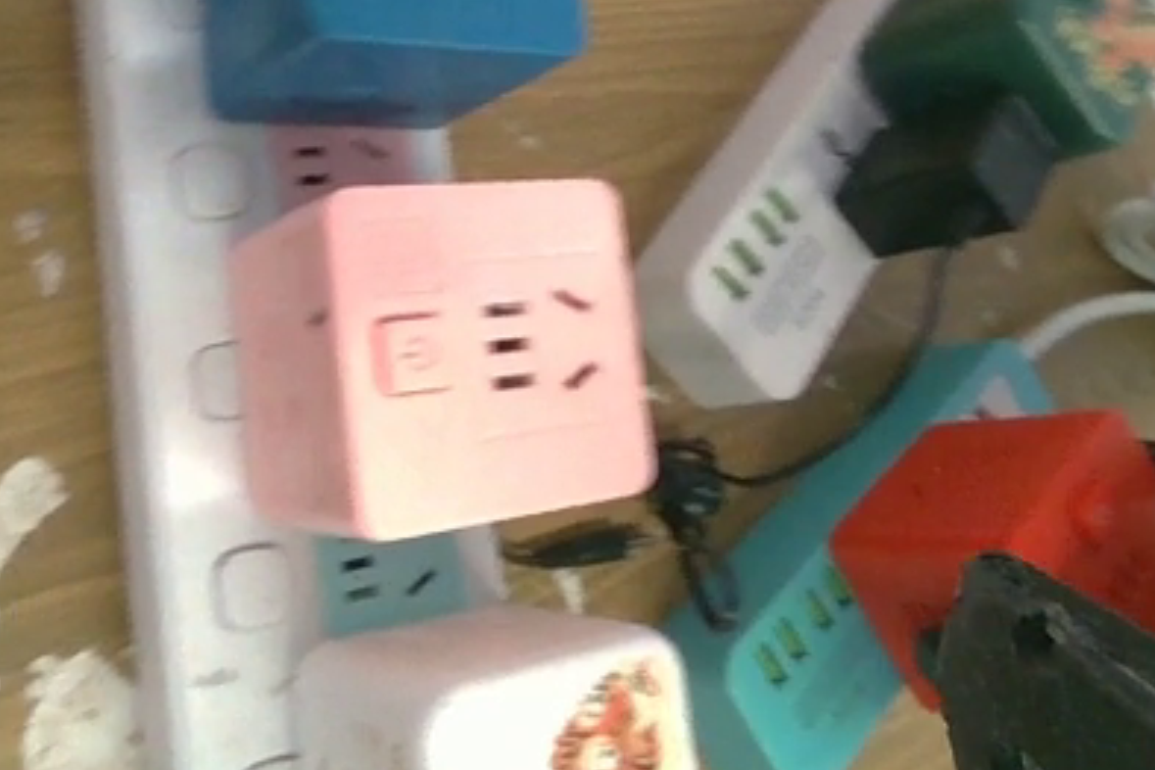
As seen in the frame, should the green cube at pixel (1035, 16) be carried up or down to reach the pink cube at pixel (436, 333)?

down

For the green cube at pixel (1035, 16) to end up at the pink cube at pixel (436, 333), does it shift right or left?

left

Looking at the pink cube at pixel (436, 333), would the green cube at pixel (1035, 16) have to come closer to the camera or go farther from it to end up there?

closer

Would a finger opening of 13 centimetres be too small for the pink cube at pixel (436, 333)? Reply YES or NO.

NO

